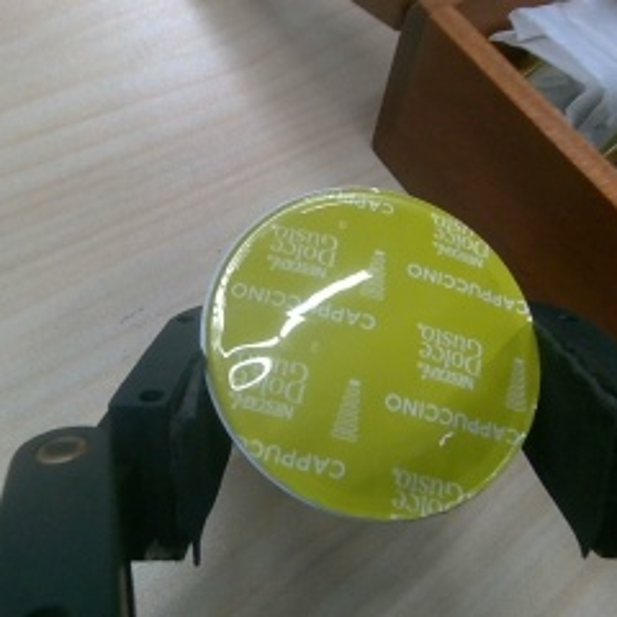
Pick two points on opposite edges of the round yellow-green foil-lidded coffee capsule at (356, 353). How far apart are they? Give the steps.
Actual size ≈ 5.1 cm
Endpoints: (206, 353), (536, 353)
Size in pixels = 536 - 206 = 330 px
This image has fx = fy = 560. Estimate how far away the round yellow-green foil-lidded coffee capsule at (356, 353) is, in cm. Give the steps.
Distance from the camera = focal length × actual size / size in pixels = 560 × 5.1 / 330 = 8.7 cm
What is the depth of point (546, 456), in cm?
8.9
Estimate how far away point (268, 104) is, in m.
0.173
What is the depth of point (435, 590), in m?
0.121
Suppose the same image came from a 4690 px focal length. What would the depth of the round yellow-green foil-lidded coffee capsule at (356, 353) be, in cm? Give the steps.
Distance from the camera = focal length × actual size / size in pixels = 4690 × 5.1 / 330 = 72.5 cm
